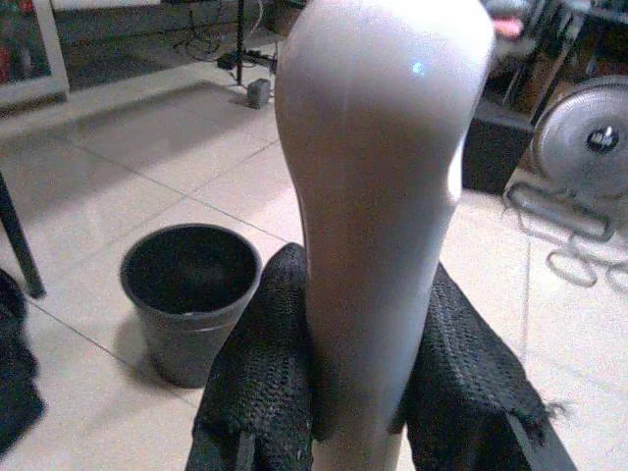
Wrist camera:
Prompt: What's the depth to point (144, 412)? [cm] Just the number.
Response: 71.4

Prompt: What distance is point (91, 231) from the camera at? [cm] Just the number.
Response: 101.9

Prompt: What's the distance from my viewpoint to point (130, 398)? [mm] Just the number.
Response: 728

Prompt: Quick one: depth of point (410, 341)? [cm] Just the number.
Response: 6.2

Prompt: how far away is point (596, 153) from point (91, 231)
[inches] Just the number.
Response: 60.8

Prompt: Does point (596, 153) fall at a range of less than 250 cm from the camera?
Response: yes

